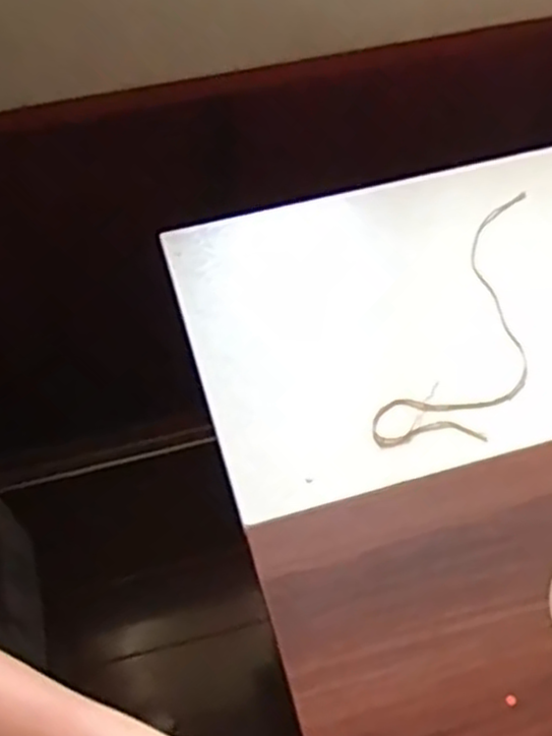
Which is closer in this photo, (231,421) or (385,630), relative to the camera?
(385,630)

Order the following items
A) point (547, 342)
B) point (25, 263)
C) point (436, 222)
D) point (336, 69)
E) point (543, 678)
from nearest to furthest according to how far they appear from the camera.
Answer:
1. point (543, 678)
2. point (547, 342)
3. point (436, 222)
4. point (336, 69)
5. point (25, 263)

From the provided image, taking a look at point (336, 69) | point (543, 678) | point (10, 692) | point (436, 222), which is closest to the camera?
point (10, 692)

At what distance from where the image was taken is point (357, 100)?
3.051ft

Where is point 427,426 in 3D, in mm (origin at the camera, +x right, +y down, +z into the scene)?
(110, 43, 553)

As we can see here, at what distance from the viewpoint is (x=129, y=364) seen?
52.03 inches

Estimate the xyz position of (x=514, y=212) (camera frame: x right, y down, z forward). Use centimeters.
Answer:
(21.6, -14.0, 68.7)

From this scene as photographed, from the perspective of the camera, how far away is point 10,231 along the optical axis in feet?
3.29

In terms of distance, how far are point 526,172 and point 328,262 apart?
21.9cm

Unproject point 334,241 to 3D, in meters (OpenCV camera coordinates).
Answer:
(0.051, -0.110, 0.662)

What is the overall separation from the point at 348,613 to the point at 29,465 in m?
1.03

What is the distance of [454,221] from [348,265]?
0.11 meters

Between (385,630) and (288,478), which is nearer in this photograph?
(385,630)

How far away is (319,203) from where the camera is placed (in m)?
0.69

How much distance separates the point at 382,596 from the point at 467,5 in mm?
753

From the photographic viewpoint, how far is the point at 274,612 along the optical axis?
47.3 centimetres

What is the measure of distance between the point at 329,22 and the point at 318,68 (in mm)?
55

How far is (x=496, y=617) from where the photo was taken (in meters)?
0.47

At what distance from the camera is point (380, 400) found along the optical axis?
568mm

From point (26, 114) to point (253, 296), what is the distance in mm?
418

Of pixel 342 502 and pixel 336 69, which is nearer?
pixel 342 502

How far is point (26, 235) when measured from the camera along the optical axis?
3.331 ft

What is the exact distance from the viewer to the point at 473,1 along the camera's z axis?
3.044 feet
